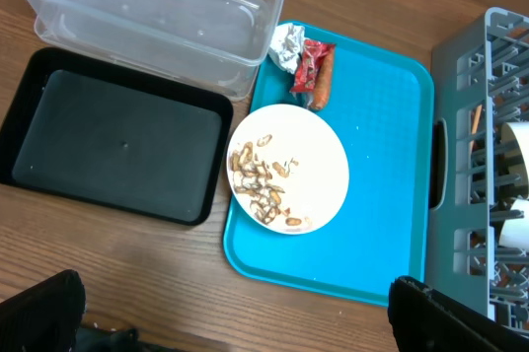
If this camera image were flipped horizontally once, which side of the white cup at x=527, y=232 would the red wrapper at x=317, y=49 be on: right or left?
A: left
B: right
B: right
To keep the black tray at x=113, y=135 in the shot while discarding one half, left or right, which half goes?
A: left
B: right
B: right
